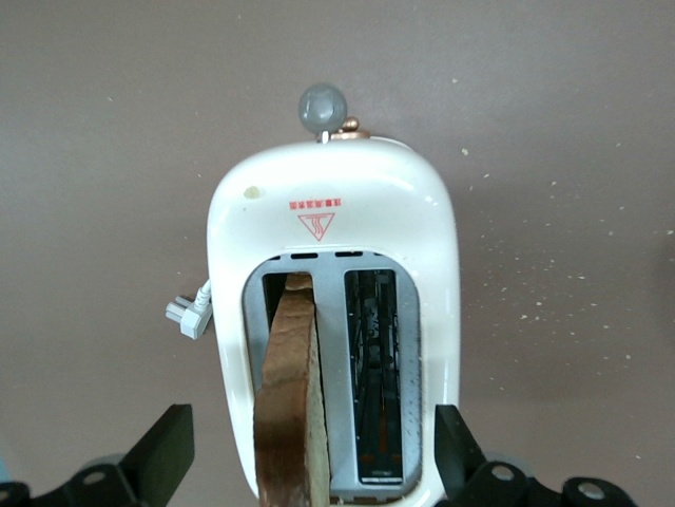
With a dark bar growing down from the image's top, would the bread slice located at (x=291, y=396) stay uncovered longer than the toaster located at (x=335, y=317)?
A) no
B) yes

B)

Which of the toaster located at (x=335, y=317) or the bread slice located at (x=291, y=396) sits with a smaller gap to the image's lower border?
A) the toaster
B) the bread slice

B)

